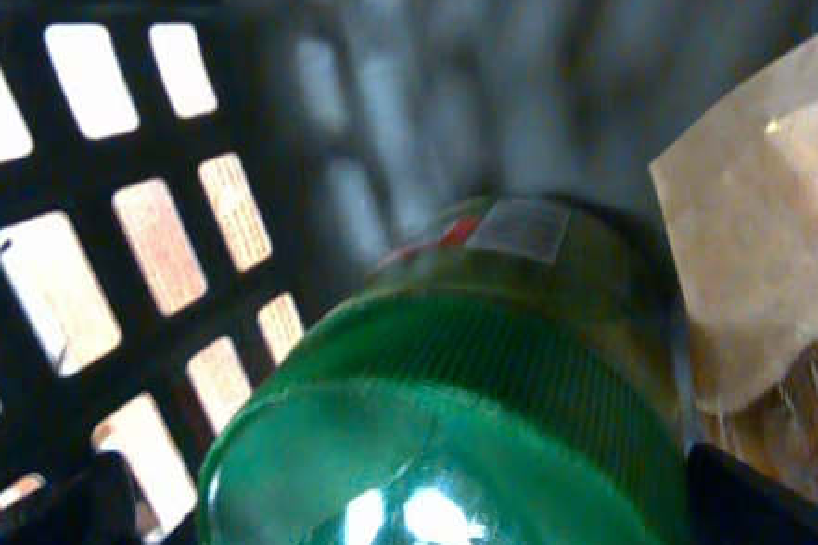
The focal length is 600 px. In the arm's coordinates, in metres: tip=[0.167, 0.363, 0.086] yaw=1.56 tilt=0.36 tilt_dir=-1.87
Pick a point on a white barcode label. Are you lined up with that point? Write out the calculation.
White barcode label: pixel (522, 228)
Where the gripper would land: (404, 480)
Error right in the image ≈ 0.010 m
Error up in the image ≈ 0.033 m
Image right, in the arm's axes = (cos(yaw), sin(yaw)) = (cos(1.56), sin(1.56)) = (0.011, 1.000)
Image up, in the arm's axes = (-sin(yaw), cos(yaw)) = (-1.000, 0.011)
Move = error right · image right + error up · image up = 0.010 · (0.011, 1.000) + 0.033 · (-1.000, 0.011) = (-0.033, 0.010) m
Target = tip + move = (0.167, 0.363) + (-0.033, 0.010) = (0.134, 0.373) m
Distance to move = √((-0.033)² + 0.010²) = 0.034 m
Lined up (within 0.02 m)? 0.034 ≥ 0.02, so no
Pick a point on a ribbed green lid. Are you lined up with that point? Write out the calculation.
Ribbed green lid: pixel (447, 464)
Where the gripper would land: (404, 480)
Error right in the image ≈ 0.012 m
Error up in the image ≈ 0.021 m
Image right, in the arm's axes = (cos(yaw), sin(yaw)) = (cos(1.56), sin(1.56)) = (0.011, 1.000)
Image up, in the arm's axes = (-sin(yaw), cos(yaw)) = (-1.000, 0.011)
Move = error right · image right + error up · image up = 0.012 · (0.011, 1.000) + 0.021 · (-1.000, 0.011) = (-0.021, 0.012) m
Target = tip + move = (0.167, 0.363) + (-0.021, 0.012) = (0.146, 0.375) m
Distance to move = √((-0.021)² + 0.012²) = 0.024 m
Lined up (within 0.02 m)? 0.024 ≥ 0.02, so no
